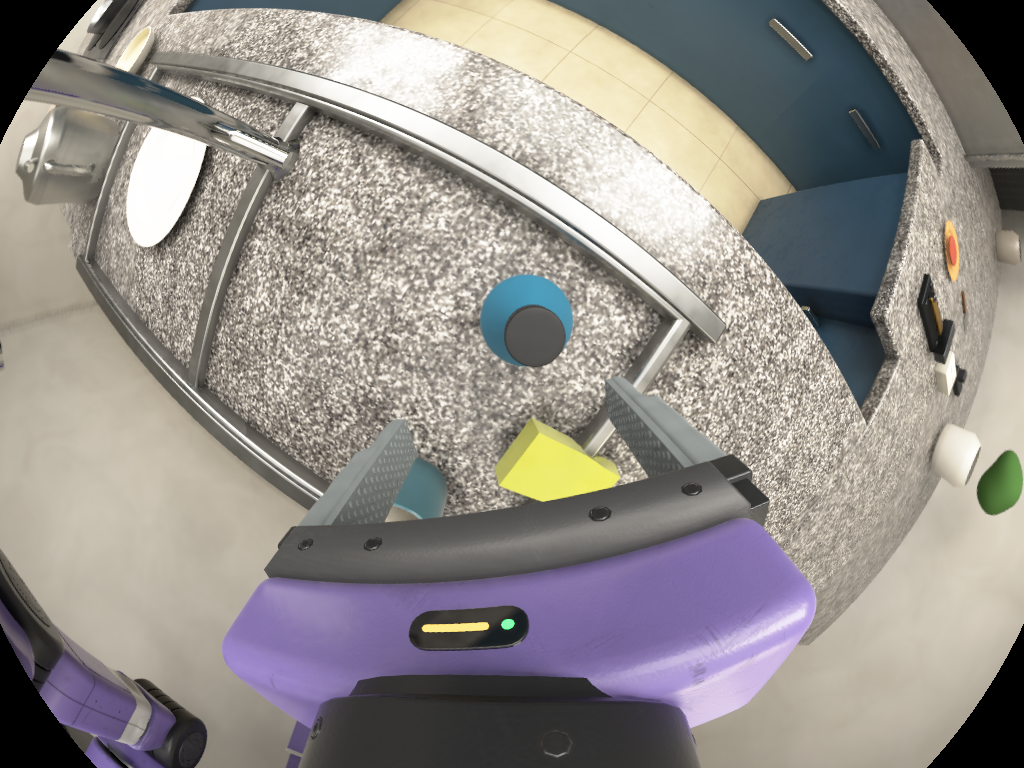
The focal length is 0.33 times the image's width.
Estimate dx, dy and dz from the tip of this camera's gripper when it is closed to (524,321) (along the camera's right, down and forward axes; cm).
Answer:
(0.9, -5.1, -1.4)

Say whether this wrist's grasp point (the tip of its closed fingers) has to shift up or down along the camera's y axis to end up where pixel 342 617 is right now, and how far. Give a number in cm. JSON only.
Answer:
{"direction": "down", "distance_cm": 2.2}

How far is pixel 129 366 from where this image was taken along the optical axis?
117.6 centimetres

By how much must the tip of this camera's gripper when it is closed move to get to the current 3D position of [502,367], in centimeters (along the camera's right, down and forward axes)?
(-0.9, -3.9, 21.9)

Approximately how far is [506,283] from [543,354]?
82 millimetres

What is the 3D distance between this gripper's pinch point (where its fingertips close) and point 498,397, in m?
0.230

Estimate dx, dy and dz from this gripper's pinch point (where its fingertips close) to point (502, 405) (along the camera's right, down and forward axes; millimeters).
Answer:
(-9, 7, 232)

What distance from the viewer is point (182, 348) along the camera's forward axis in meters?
0.385

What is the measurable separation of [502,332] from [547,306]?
0.033 m

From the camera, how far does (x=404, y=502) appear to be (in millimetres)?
338

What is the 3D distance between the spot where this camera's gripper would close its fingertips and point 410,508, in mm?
215

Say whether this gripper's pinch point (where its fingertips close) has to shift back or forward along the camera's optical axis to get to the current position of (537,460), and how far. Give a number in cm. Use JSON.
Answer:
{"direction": "forward", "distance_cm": 18.8}

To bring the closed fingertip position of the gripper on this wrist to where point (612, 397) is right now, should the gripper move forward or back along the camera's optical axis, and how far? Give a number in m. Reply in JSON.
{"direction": "back", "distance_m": 0.020}

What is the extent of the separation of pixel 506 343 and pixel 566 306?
0.261 ft

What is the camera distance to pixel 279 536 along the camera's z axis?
1.286m

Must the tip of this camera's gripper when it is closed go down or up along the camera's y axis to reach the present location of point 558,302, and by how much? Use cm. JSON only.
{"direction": "up", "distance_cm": 7.4}

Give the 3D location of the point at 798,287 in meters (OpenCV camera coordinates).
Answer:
(0.875, -0.295, 0.753)

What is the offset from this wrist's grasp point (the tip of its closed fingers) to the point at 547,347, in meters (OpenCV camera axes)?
(0.021, -0.038, -0.010)

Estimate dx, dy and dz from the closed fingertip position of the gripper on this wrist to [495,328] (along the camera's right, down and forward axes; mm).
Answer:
(-8, -56, 37)

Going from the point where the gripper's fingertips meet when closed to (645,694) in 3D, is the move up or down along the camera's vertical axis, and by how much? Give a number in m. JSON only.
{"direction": "down", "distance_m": 0.021}
